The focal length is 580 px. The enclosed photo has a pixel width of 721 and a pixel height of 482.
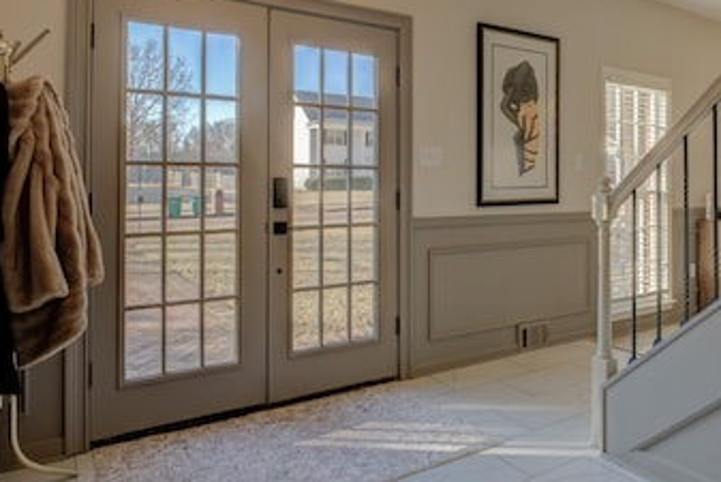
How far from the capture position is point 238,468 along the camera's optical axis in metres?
2.65

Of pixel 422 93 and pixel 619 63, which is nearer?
pixel 422 93

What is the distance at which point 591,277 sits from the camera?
171 inches

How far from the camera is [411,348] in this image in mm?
3656

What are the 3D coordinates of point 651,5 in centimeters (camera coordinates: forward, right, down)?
(456, 255, -206)

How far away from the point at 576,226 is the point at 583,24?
157 cm

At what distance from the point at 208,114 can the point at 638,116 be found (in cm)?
355

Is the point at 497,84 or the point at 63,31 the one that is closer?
the point at 63,31

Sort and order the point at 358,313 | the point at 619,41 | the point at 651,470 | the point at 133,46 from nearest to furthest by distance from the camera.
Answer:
the point at 651,470 < the point at 133,46 < the point at 358,313 < the point at 619,41

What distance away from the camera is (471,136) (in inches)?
147

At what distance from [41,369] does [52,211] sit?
93 cm

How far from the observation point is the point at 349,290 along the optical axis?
11.3 feet

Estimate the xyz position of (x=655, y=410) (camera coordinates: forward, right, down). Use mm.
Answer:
(2288, 1198, 675)

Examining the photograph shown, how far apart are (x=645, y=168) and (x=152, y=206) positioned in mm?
2260

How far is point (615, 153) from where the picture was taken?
445 cm

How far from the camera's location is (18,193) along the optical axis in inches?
83.7

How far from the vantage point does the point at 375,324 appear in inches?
139

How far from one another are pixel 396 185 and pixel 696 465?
208 cm

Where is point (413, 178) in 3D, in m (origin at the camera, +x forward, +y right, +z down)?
(3.55, 0.35, -0.40)

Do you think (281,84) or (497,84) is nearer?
(281,84)

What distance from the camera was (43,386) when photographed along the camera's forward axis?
2791 mm

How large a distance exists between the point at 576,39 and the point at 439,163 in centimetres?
164

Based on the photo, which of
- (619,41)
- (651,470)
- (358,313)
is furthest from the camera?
(619,41)
